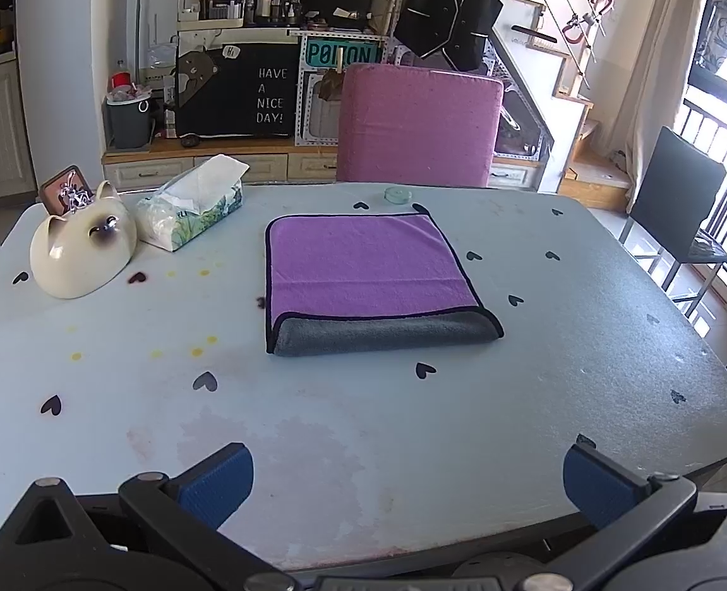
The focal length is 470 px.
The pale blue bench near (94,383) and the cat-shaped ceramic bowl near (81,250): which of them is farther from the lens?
The cat-shaped ceramic bowl
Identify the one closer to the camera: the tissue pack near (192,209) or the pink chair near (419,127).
The tissue pack
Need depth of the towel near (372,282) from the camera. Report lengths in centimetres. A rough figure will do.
Around 66 cm
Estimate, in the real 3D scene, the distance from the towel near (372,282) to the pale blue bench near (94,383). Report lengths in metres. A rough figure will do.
Around 0.39 m
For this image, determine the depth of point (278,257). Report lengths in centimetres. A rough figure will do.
Around 68 cm
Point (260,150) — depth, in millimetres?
Around 2251 mm
